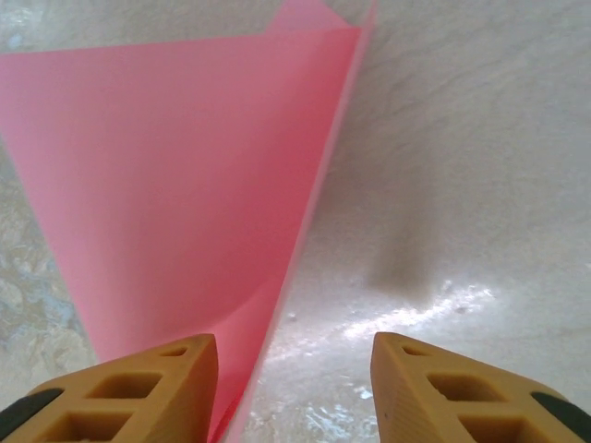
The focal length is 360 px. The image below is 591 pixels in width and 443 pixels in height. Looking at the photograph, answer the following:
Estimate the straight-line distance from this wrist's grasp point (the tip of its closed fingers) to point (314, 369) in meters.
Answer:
0.034

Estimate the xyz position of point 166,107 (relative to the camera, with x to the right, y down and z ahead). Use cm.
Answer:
(-3.6, -3.2, 10.3)

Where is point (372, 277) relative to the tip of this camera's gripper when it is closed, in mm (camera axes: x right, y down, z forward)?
(23, -16, 16)

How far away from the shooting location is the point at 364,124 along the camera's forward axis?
0.098 metres

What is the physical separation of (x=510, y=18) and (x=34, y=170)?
0.467ft

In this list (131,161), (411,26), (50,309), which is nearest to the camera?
(411,26)

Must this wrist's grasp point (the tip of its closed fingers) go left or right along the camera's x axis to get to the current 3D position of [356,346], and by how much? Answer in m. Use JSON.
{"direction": "right", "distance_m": 0.020}

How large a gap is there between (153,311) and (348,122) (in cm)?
9.0

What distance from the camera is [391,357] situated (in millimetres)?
78

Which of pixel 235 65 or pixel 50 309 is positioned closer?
pixel 235 65

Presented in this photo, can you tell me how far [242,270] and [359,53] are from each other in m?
0.071

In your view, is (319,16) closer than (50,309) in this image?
Yes

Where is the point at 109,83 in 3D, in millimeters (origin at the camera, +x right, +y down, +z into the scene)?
(-53, -39, 104)

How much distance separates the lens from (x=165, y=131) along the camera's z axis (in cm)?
10.5

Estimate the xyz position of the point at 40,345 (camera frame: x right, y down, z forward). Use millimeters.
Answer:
(-97, 49, 139)

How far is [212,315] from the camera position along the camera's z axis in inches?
4.79

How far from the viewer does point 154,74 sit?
101 mm

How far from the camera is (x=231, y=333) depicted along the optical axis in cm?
12.3

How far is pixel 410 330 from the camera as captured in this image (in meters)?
0.113

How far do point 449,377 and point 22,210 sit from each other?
137 mm

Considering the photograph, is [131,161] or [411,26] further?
[131,161]

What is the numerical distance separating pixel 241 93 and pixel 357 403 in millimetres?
107

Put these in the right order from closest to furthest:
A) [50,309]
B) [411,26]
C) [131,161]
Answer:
1. [411,26]
2. [131,161]
3. [50,309]

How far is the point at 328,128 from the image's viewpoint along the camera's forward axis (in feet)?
0.325

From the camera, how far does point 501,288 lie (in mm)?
105

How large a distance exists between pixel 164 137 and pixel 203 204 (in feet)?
0.073

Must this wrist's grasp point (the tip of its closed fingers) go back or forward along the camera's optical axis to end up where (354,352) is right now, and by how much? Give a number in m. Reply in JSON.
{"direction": "forward", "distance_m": 0.024}
